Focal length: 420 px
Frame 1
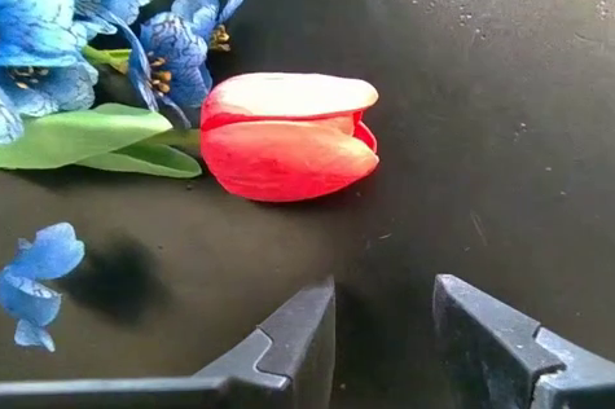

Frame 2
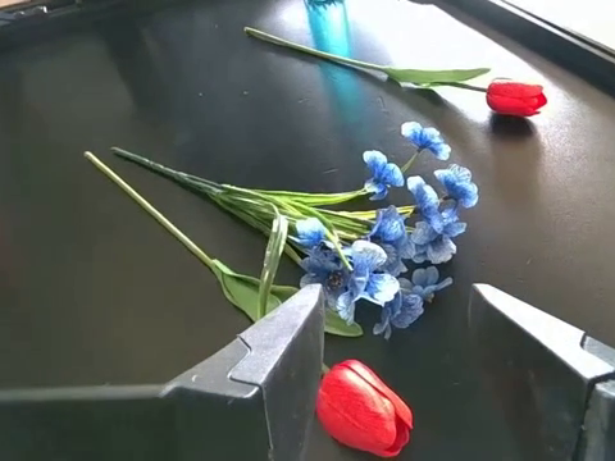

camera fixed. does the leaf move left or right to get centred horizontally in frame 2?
left
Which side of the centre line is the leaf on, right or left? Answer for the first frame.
left
